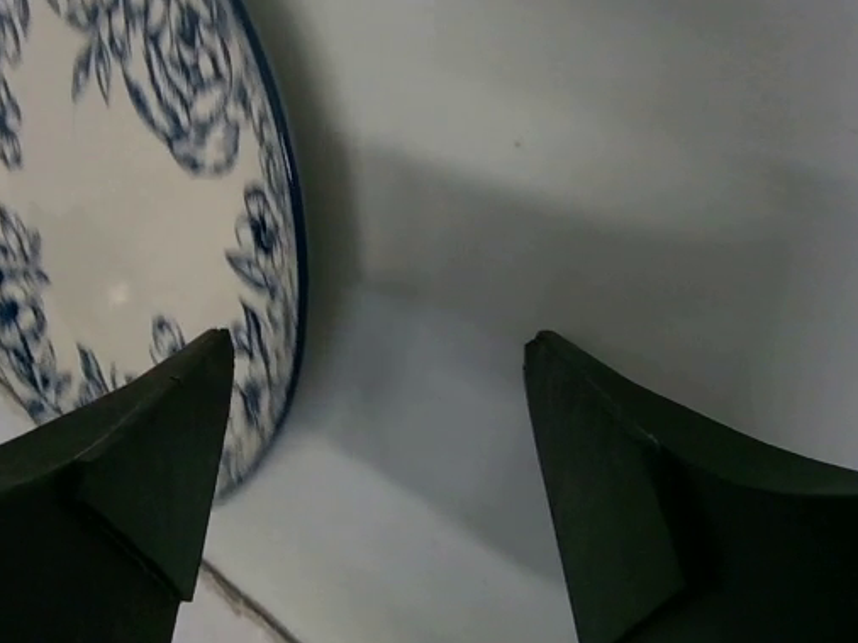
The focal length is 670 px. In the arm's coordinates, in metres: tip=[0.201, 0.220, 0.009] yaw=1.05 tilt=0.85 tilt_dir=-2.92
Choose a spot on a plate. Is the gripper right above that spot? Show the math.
Plate: at (102, 123)
Spot straight below the gripper: (432, 318)
Error right in the picture ≈ -0.128 m
Error up in the picture ≈ 0.043 m
Picture right, in the arm's axes = (cos(yaw), sin(yaw)) = (cos(1.05), sin(1.05)) = (0.498, 0.867)
Picture up, in the arm's axes = (-sin(yaw), cos(yaw)) = (-0.867, 0.498)
Move = error right × picture right + error up × picture up = -0.128 × (0.498, 0.867) + 0.043 × (-0.867, 0.498) = (-0.101, -0.090) m
Goal = tip + move = (0.201, 0.220) + (-0.101, -0.090) = (0.100, 0.130) m
Length of the move = √((-0.101)² + (-0.090)²) = 0.135 m
Lined up (within 0.02 m)? 0.135 ≥ 0.02, so no
